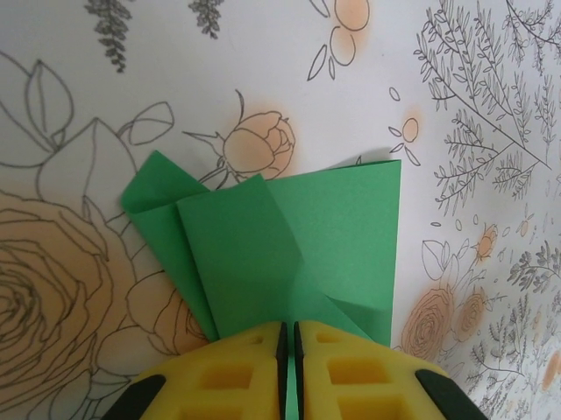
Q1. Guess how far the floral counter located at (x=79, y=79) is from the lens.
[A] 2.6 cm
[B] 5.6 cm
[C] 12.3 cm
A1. B

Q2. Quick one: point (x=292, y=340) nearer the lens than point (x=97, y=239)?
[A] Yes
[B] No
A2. B

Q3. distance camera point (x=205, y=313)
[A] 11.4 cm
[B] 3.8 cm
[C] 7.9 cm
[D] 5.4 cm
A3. C

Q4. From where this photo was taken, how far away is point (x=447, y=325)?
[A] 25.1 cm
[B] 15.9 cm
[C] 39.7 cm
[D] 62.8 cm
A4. B

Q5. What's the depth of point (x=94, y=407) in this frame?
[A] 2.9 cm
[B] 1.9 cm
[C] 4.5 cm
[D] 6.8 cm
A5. D

